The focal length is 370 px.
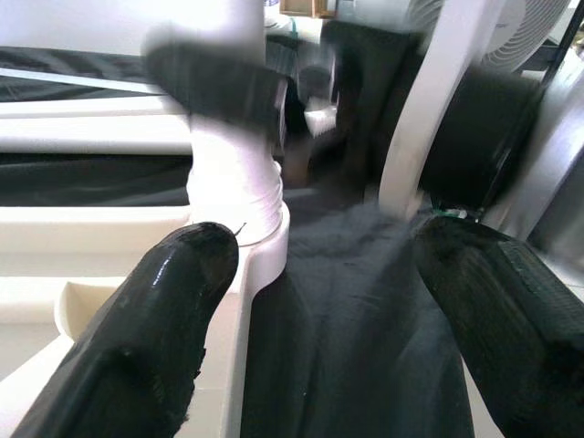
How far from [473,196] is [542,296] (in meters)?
0.043

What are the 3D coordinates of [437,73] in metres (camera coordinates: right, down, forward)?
(0.033, -0.034, 0.087)

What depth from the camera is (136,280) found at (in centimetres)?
6.8

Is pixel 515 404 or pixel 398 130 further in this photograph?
pixel 398 130

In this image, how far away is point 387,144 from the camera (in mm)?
99

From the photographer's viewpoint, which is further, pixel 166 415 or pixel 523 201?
pixel 523 201

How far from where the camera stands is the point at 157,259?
73 millimetres

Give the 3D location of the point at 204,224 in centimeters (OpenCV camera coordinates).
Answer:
(-2.3, 0.1, 9.6)

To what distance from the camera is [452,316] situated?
8.0 cm

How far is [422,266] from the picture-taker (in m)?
0.093

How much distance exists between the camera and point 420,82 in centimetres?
8.8

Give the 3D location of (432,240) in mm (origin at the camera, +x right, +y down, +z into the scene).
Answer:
(33, 5, 88)

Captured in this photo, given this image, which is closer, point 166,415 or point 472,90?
point 166,415

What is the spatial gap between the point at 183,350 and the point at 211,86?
0.078 metres

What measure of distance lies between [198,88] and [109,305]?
2.85 inches

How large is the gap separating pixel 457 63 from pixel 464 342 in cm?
6.2

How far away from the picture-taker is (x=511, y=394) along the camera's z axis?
6.3 centimetres

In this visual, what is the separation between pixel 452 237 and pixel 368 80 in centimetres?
4.6

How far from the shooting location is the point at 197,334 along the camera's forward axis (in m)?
0.070

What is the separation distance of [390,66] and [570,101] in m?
0.041

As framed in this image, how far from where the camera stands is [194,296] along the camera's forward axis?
0.236 feet
